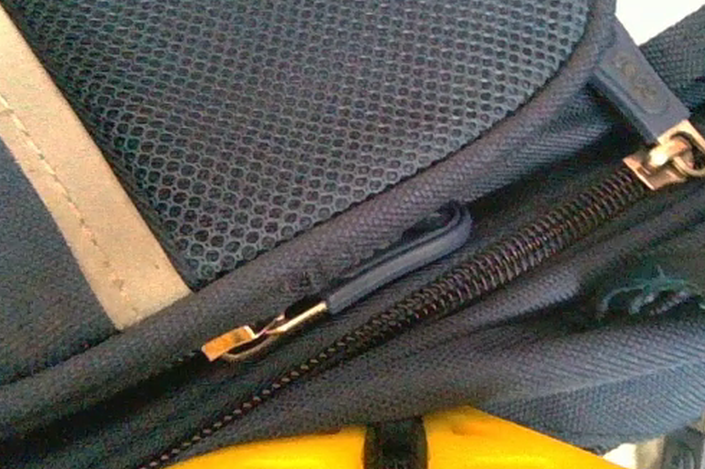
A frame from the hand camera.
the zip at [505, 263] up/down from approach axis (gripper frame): up by 3cm
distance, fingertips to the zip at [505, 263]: 3cm
